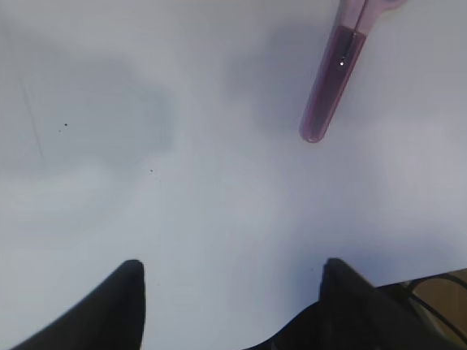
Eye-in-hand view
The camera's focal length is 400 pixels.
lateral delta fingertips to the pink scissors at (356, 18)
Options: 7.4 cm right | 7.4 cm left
7.4 cm right
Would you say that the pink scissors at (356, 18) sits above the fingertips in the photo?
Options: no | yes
yes
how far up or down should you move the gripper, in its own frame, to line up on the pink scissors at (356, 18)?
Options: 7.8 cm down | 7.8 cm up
7.8 cm up
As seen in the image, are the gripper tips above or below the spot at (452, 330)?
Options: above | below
above
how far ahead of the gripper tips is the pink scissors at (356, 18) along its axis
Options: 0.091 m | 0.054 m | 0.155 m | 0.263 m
0.155 m
